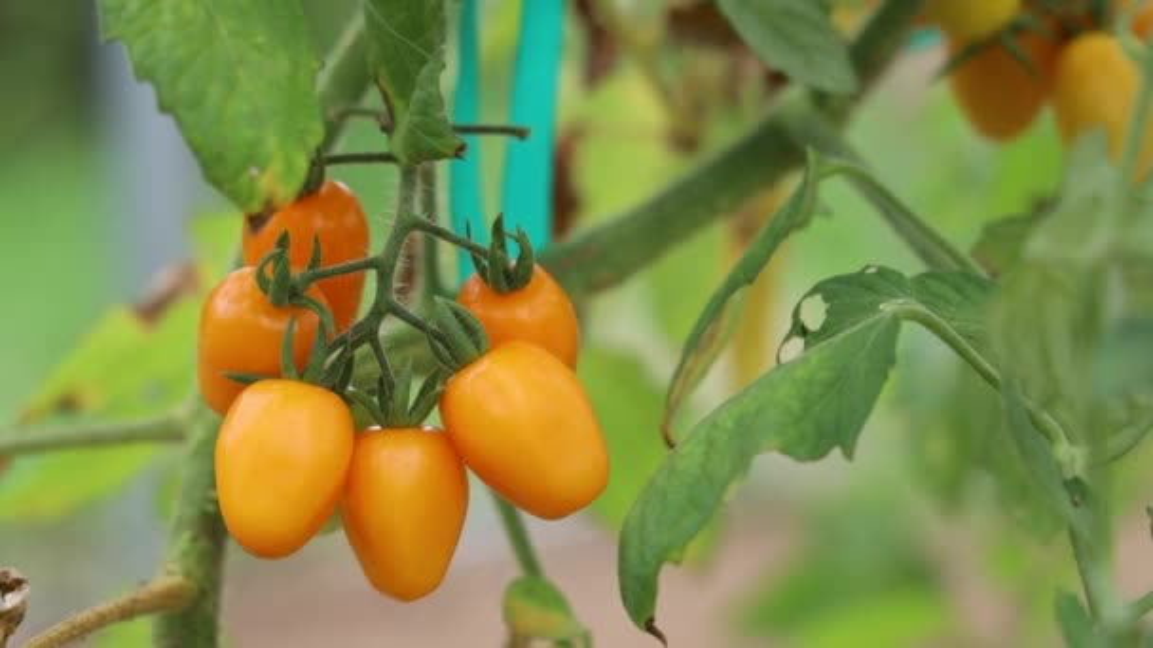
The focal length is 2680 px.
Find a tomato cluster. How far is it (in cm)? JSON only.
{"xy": [402, 455], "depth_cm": 53.6}
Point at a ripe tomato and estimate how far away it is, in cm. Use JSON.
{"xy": [281, 465], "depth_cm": 52.4}
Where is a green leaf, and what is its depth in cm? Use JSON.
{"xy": [789, 408], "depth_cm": 54.1}
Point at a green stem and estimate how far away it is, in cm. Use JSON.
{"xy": [983, 368], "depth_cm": 53.9}
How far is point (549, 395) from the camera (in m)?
0.535
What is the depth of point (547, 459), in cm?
53.4
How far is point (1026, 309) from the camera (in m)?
0.492
